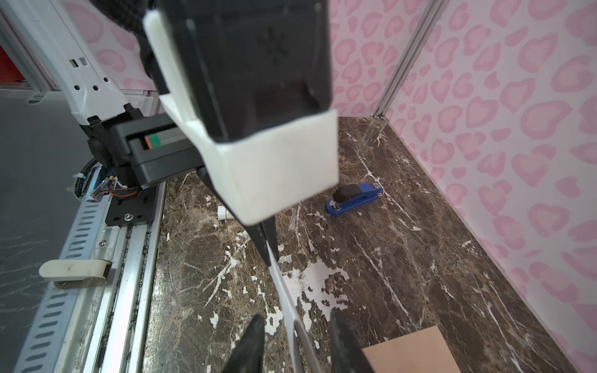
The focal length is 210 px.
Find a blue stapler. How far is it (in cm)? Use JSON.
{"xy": [351, 196], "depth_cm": 44.7}
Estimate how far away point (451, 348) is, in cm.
35.8
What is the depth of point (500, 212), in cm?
50.4
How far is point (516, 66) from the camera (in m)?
0.468
